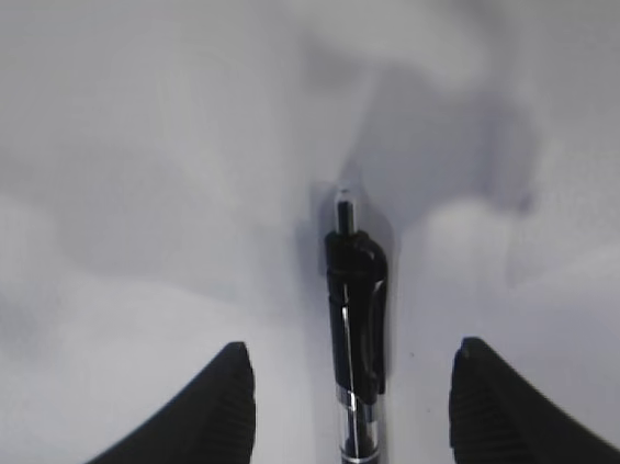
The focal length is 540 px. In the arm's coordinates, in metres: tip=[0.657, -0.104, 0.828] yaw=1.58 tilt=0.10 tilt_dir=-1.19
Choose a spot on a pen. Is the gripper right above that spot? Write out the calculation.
Pen: at (359, 363)
Going straight down, the gripper lands at: (354, 306)
Offset right in the image: about 0.002 m
Offset up in the image: about -0.017 m
Image right, in the arm's axes = (cos(yaw), sin(yaw)) = (cos(1.58), sin(1.58)) = (-0.009, 1.000)
Image up, in the arm's axes = (-sin(yaw), cos(yaw)) = (-1.000, -0.009)
Move = offset right * image right + offset up * image up = 0.002 * (-0.009, 1.000) + (-0.017) * (-1.000, -0.009) = (0.017, 0.002) m
Goal = tip + move = (0.657, -0.104) + (0.017, 0.002) = (0.674, -0.102) m
Distance to move = sqrt(0.017^2 + 0.002^2) = 0.017 m
Lined up (within 0.02 m)? 0.017 < 0.02, so yes
